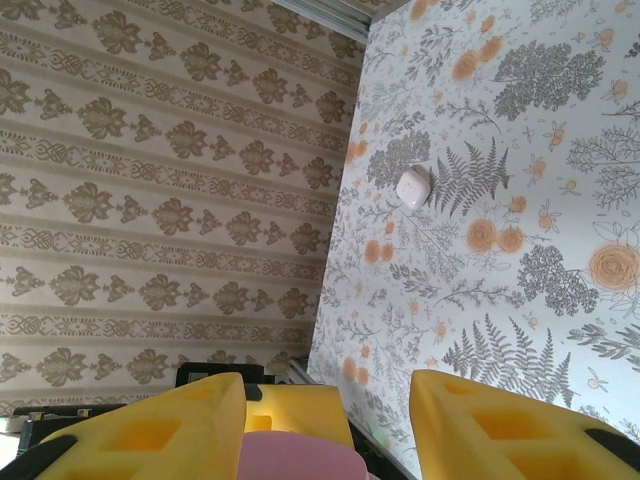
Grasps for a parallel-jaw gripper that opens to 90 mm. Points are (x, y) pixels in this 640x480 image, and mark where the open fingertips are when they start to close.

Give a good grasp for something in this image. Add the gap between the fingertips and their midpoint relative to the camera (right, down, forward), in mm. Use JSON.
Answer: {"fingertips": [[406, 208], [428, 170]], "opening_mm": 65, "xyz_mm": [137, -72, 570]}

